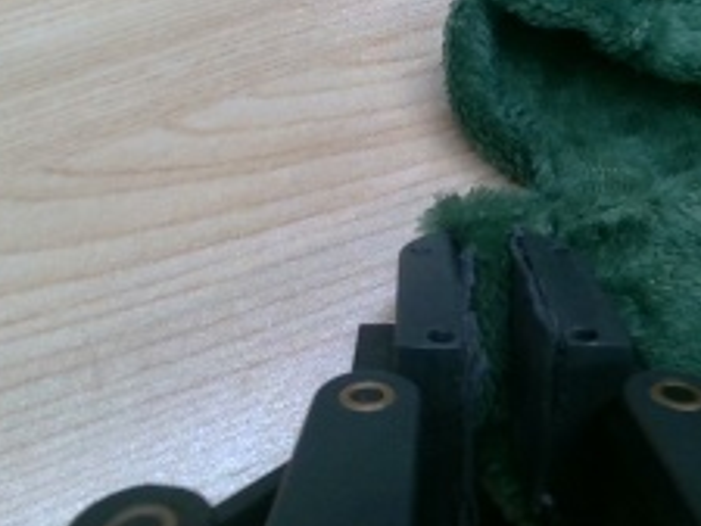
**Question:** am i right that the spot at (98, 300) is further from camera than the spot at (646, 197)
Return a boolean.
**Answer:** true

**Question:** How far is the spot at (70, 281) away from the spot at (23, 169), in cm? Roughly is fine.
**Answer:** 2

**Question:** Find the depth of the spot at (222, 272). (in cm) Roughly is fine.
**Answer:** 12

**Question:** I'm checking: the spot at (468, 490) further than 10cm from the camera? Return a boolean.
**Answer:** false

